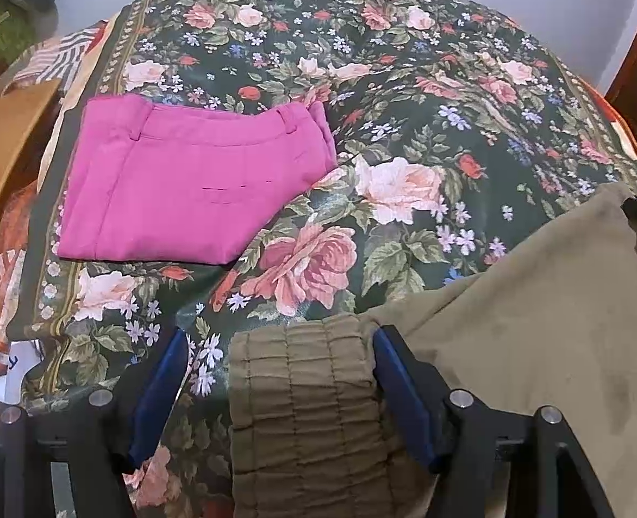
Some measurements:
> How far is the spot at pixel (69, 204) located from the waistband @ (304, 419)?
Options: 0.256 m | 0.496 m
0.256 m
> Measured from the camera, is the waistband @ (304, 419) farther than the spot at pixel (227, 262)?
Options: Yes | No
No
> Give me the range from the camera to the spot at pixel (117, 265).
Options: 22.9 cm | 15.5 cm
22.9 cm
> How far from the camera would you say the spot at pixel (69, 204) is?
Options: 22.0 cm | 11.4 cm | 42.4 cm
22.0 cm
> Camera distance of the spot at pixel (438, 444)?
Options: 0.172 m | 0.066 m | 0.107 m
0.066 m
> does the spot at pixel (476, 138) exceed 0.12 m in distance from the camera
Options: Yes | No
Yes
